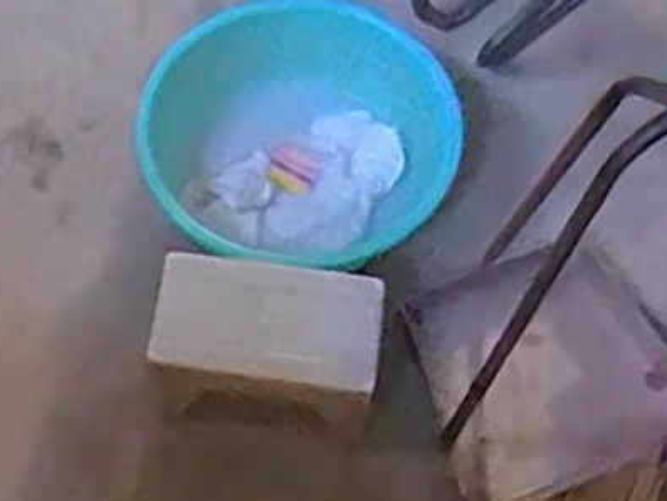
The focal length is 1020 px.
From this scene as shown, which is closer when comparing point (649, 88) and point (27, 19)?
point (649, 88)

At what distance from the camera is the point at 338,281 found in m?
1.049

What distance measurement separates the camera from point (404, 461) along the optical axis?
1.095 meters

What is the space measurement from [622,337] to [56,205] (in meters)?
0.683

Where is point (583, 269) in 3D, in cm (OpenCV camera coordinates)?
(28.8, 2.4, 126.0)

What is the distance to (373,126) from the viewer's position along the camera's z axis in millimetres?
1254

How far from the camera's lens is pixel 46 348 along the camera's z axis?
117.3 cm

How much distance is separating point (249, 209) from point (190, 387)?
22.6cm

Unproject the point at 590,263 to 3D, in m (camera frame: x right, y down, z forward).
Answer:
(0.297, 0.016, 1.265)

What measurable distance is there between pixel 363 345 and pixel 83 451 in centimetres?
35.8

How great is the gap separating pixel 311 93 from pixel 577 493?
0.542 m

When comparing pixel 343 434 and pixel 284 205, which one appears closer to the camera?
pixel 343 434

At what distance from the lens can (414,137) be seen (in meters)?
1.249

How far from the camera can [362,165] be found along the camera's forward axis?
125.5cm

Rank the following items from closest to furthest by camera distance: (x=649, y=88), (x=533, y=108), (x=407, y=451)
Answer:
(x=649, y=88), (x=407, y=451), (x=533, y=108)

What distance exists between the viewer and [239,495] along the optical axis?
110.6 centimetres

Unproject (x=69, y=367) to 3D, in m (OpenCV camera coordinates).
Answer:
(-0.306, 0.136, 1.161)

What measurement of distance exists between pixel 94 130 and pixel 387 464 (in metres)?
0.563

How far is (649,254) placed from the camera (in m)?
1.246

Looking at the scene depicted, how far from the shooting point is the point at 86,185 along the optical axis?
4.067 ft

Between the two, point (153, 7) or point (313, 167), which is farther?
point (153, 7)

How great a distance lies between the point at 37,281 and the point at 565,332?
62.3cm

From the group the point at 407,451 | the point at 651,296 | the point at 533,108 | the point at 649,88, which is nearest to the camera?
the point at 649,88
